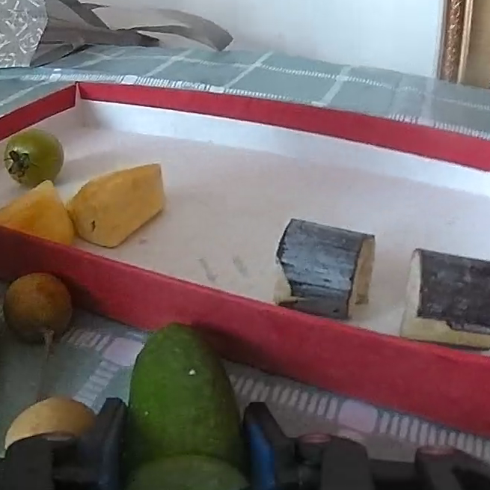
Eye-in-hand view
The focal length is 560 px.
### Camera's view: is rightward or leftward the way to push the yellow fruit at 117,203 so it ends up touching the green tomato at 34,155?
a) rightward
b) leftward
b

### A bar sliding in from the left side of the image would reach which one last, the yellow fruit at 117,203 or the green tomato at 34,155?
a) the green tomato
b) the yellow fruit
b

